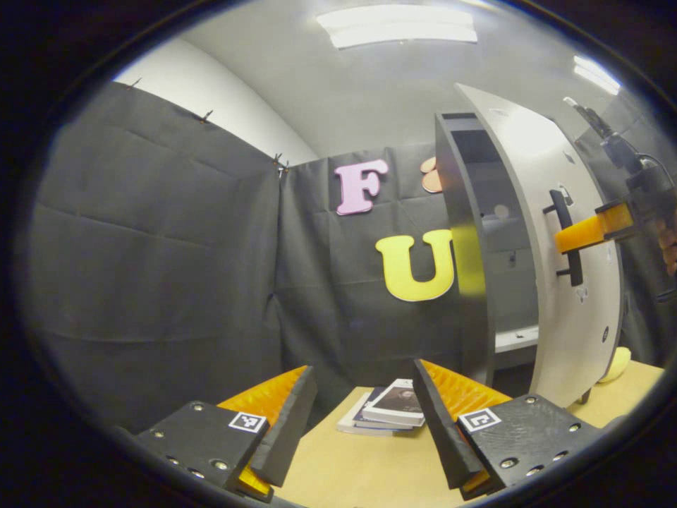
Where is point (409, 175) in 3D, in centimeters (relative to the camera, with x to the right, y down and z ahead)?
(36.8, -47.8, 108.7)

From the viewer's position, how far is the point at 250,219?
1.03m

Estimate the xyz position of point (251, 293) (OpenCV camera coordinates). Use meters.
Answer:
(-0.389, 0.197, 0.933)

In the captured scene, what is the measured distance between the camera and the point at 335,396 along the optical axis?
918 mm

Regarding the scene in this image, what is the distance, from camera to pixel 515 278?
0.58 m

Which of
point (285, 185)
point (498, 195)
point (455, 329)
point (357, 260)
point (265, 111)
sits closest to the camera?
point (498, 195)

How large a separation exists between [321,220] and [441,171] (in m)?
0.66

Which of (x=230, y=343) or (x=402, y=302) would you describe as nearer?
(x=230, y=343)

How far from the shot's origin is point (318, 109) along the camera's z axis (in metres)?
1.89

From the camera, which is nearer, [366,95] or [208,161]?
[208,161]

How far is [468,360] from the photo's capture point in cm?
52.7

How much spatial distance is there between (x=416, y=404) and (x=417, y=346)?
0.39 metres

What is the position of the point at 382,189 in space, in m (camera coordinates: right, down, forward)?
(0.224, -0.382, 1.112)

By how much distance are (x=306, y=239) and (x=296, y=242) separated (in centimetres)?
5.3

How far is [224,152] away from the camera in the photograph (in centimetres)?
89.5

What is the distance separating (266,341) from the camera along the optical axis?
3.029ft

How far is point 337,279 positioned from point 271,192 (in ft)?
2.21

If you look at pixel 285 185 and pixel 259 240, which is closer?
pixel 259 240

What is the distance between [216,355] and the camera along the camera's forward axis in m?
0.67

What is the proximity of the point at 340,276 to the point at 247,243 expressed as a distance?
0.47 m

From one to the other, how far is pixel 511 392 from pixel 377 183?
117.2cm

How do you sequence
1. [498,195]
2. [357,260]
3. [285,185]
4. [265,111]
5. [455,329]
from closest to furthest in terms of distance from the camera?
[498,195] < [455,329] < [357,260] < [285,185] < [265,111]

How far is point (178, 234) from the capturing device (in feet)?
2.15
